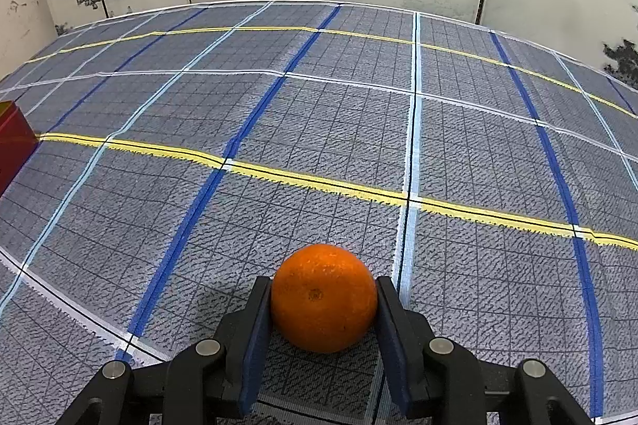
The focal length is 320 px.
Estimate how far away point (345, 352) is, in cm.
11.1
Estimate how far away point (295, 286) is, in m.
0.100
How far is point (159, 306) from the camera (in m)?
0.121
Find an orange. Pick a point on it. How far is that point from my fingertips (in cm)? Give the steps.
Where the fingertips would meet: at (322, 292), depth ≈ 12.9 cm
Orange: at (324, 298), depth ≈ 9.7 cm
Forward = object depth − fingertip depth = 9.7 − 12.9 = -3.2 cm
Right of the fingertips ≈ 0.0 cm
Down from the fingertips ≈ -0.7 cm
Straight-line distance = √(forward² + right² + down²) = √((-3.2)² + 0.0² + (-0.7)²) = 3.3 cm
